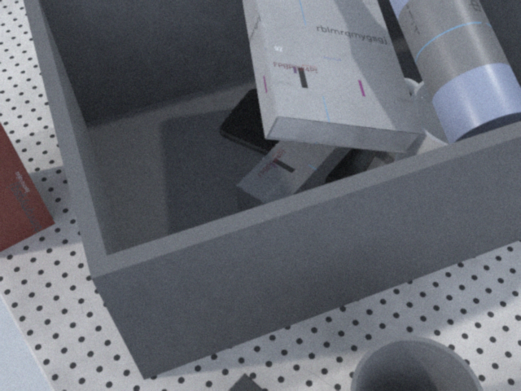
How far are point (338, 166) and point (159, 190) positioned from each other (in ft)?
0.576

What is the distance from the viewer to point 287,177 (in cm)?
54.0

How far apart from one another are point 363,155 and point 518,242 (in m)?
0.163

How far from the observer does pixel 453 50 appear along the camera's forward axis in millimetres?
432

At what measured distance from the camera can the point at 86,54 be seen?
1.872 ft

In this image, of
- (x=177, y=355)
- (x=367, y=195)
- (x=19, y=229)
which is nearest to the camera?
(x=367, y=195)

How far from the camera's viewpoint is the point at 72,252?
547 millimetres

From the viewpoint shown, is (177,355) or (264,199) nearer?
(177,355)

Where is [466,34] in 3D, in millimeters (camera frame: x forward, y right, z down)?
(432, 148, -116)

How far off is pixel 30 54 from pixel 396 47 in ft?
1.405

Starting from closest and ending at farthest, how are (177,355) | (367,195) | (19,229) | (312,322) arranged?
(367,195), (177,355), (312,322), (19,229)

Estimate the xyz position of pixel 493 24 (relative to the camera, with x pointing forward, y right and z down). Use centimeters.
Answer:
(54.7, 21.2, -15.6)

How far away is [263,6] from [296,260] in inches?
8.73

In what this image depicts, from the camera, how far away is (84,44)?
56.1 cm

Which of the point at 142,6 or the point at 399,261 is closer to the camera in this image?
the point at 399,261

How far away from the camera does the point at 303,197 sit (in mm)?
370

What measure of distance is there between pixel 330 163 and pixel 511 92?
0.189 metres

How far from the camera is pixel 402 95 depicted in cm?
49.4

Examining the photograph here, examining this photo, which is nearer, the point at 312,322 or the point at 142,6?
the point at 312,322

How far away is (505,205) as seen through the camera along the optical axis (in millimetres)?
474

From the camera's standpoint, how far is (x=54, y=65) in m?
0.444

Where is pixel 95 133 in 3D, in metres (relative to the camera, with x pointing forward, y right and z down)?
(0.627, -0.172, -0.064)

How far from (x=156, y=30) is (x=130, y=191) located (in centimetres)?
15.7
